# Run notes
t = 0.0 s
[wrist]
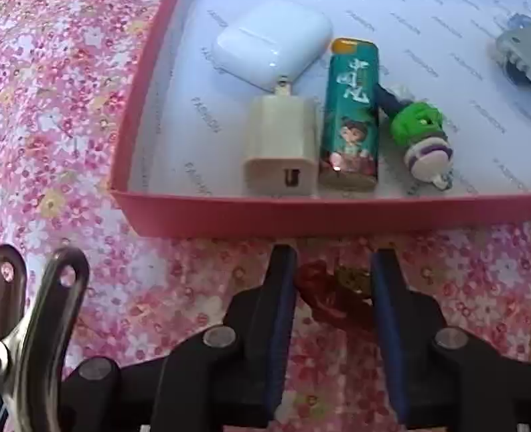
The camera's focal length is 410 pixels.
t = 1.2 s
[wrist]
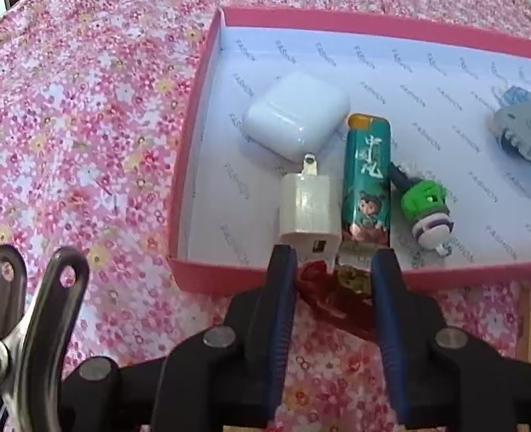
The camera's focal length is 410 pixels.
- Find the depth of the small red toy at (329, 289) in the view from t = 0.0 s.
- Approximately 116mm
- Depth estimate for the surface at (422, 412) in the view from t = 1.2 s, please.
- Approximately 68mm
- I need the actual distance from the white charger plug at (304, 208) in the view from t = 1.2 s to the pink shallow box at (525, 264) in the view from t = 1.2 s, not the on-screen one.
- Approximately 96mm
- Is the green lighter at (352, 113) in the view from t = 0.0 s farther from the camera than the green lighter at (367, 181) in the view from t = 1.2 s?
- No
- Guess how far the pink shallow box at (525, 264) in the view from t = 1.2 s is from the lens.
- Approximately 145mm
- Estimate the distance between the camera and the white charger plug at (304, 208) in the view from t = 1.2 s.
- Approximately 166mm
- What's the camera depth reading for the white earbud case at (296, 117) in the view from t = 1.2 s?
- Approximately 196mm
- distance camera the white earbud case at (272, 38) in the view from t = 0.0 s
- Approximately 168mm
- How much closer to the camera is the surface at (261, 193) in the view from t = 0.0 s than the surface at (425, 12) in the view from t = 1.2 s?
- 220mm
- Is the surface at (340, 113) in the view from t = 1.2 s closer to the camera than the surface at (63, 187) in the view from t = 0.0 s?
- No
